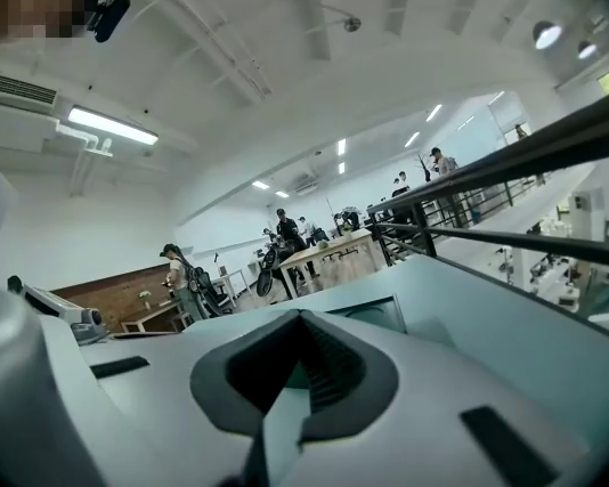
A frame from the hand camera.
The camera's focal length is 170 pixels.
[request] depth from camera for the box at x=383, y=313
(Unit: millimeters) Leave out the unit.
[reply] 280
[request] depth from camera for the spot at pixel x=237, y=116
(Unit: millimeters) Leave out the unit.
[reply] 2465
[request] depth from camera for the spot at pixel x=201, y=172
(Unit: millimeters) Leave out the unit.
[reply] 2834
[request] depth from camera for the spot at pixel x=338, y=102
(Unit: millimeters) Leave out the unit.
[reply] 2083
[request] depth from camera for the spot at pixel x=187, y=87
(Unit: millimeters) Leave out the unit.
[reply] 1549
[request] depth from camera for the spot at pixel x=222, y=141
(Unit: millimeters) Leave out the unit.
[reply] 2617
